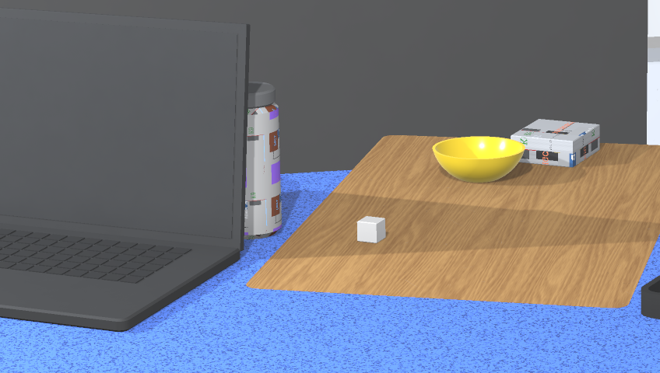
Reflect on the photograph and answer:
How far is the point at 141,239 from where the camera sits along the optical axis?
7.805 ft

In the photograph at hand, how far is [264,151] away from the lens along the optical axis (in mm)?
2390

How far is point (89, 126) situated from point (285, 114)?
0.60m

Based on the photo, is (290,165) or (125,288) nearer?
(125,288)

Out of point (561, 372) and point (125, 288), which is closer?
point (561, 372)

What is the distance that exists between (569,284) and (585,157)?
443mm

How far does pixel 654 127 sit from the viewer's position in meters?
5.17

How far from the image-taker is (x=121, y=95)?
2.38 m

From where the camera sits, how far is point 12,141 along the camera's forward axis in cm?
243.0

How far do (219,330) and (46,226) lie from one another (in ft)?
1.12

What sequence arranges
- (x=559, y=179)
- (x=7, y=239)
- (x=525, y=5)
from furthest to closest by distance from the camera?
1. (x=525, y=5)
2. (x=559, y=179)
3. (x=7, y=239)

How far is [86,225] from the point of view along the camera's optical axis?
94.81 inches

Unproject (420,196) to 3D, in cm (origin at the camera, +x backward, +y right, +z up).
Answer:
(-254.6, 9.2, -1.1)

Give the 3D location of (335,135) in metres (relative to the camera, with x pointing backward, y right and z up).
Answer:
(-2.979, 0.007, 0.061)

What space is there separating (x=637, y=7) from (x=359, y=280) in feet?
2.77

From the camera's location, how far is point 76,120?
7.869ft

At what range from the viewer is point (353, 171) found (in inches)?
104.32
